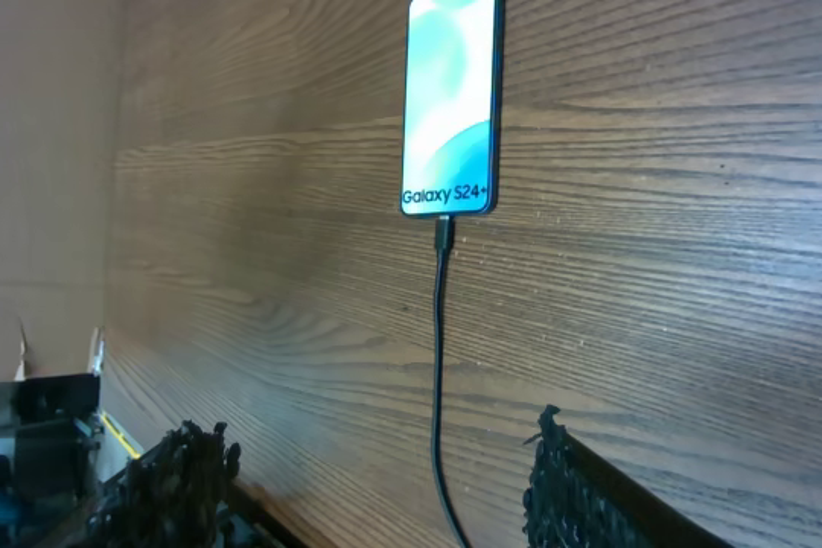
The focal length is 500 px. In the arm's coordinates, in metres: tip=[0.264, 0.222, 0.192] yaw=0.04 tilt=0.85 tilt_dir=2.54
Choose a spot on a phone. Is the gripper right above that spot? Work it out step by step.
Phone: pixel (455, 28)
Where the gripper would land: (660, 355)
Error right in the picture ≈ -0.118 m
Error up in the picture ≈ 0.205 m
Picture right, in the arm's axes = (cos(yaw), sin(yaw)) = (cos(0.04), sin(0.04)) = (0.999, 0.040)
Picture up, in the arm's axes = (-sin(yaw), cos(yaw)) = (-0.040, 0.999)
Move = error right × picture right + error up × picture up = -0.118 × (0.999, 0.040) + 0.205 × (-0.040, 0.999) = (-0.126, 0.200) m
Target = tip + move = (0.264, 0.222) + (-0.126, 0.200) = (0.138, 0.422) m
Distance to move = √((-0.126)² + 0.200²) = 0.236 m
Lined up (within 0.02 m)? 0.236 ≥ 0.02, so no
